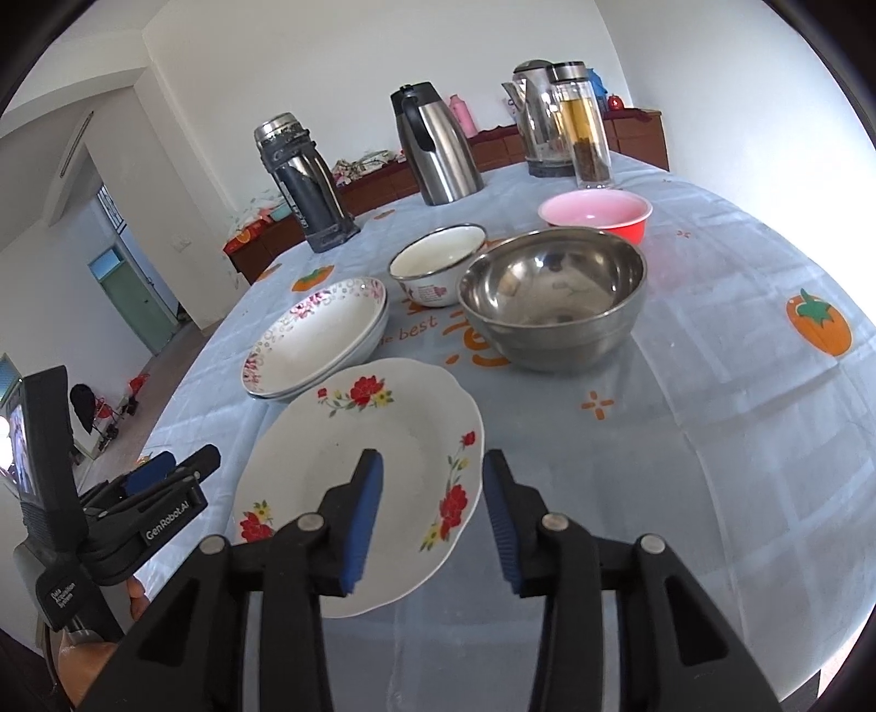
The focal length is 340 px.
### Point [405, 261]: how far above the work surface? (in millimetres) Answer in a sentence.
Relative to the work surface, the height of point [405, 261] is 37 millimeters.

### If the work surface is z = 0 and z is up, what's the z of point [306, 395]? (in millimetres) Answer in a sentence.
Measured up from the work surface, point [306, 395] is at 30 millimeters.

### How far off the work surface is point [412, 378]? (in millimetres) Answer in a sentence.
Relative to the work surface, the height of point [412, 378] is 24 millimeters.

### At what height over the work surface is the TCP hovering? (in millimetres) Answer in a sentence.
The fingertips are 59 millimeters off the work surface.

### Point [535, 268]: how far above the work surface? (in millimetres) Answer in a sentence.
Point [535, 268] is 41 millimeters above the work surface.

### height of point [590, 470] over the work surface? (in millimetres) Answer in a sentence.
Relative to the work surface, the height of point [590, 470] is 0 millimeters.

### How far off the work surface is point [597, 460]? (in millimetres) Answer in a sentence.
Relative to the work surface, the height of point [597, 460] is 0 millimeters.

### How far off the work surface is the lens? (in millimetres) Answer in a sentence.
The camera is 167 millimeters above the work surface.

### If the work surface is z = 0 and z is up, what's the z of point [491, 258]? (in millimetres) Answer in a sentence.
Measured up from the work surface, point [491, 258] is at 54 millimeters.

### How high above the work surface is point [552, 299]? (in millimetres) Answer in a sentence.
Point [552, 299] is 28 millimeters above the work surface.

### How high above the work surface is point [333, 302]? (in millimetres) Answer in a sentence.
Point [333, 302] is 24 millimeters above the work surface.

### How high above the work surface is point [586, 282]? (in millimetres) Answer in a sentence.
Point [586, 282] is 35 millimeters above the work surface.

